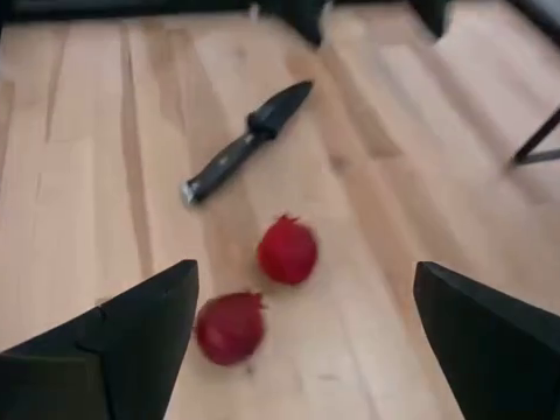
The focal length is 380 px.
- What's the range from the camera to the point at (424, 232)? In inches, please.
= 13.3
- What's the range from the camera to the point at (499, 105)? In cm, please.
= 45.3
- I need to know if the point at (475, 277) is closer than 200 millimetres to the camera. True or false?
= False
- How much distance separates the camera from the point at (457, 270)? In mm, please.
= 320
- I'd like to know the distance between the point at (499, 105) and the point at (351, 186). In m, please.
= 0.237
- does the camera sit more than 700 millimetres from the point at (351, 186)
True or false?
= False
